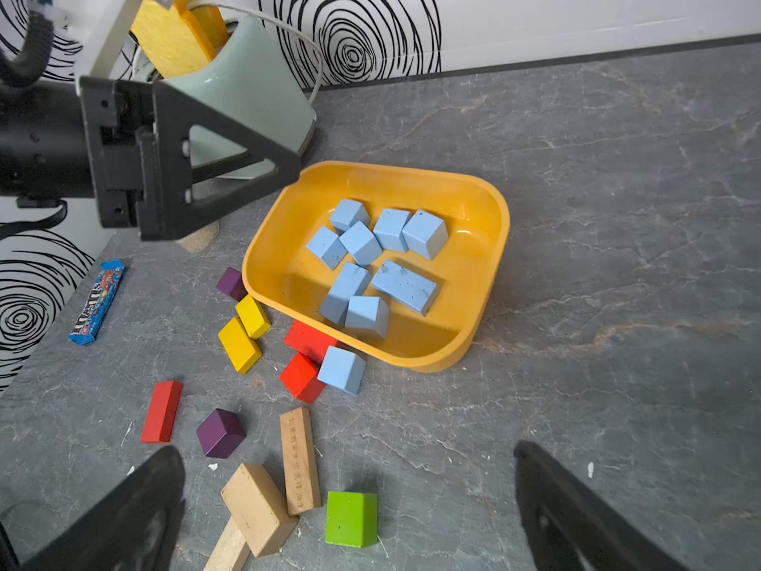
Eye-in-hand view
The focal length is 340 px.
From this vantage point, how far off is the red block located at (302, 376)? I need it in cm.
Roughly 31.2 centimeters
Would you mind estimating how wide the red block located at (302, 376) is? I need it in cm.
Roughly 4.0 centimeters
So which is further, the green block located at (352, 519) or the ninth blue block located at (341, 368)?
The ninth blue block
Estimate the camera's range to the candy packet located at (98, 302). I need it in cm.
Roughly 54.4 centimeters
